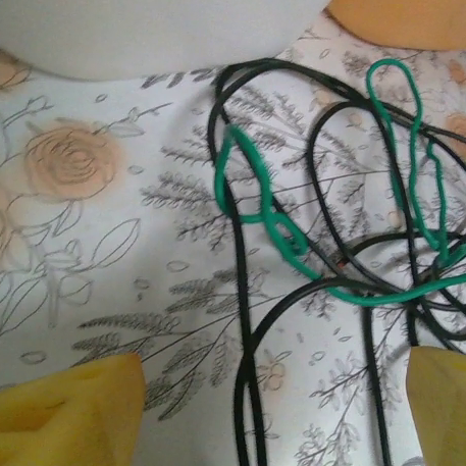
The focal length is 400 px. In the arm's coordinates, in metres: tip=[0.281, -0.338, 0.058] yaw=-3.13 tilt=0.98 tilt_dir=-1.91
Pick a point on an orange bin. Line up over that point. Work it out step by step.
Orange bin: pixel (421, 14)
Going straight down, the gripper lands at: (218, 382)
Gap right in the picture ≈ 0.087 m
Gap up in the picture ≈ 0.172 m
Picture right, in the arm's axes = (cos(yaw), sin(yaw)) = (cos(-3.13), sin(-3.13)) = (-1.000, -0.012)
Picture up, in the arm's axes = (-sin(yaw), cos(yaw)) = (0.012, -1.000)
Move = gap right × picture right + gap up × picture up = 0.087 × (-1.000, -0.012) + 0.172 × (0.012, -1.000) = (-0.085, -0.173) m
Goal = tip + move = (0.281, -0.338) + (-0.085, -0.173) = (0.196, -0.511) m
Distance to move = √((-0.085)² + (-0.173)²) = 0.193 m
Lined up before moving (within 0.02 m)? 0.193 ≥ 0.02, so no
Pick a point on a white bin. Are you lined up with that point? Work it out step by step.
White bin: pixel (93, 30)
Going straight down, the gripper lands at: (218, 382)
Gap right in the picture ≈ -0.055 m
Gap up in the picture ≈ 0.089 m
Picture right, in the arm's axes = (cos(yaw), sin(yaw)) = (cos(-3.13), sin(-3.13)) = (-1.000, -0.012)
Picture up, in the arm's axes = (-sin(yaw), cos(yaw)) = (0.012, -1.000)
Move = gap right × picture right + gap up × picture up = -0.055 × (-1.000, -0.012) + 0.089 × (0.012, -1.000) = (0.056, -0.088) m
Goal = tip + move = (0.281, -0.338) + (0.056, -0.088) = (0.337, -0.426) m
Distance to move = √(0.056² + (-0.088)²) = 0.104 m
Lined up (within 0.02 m)? 0.104 ≥ 0.02, so no
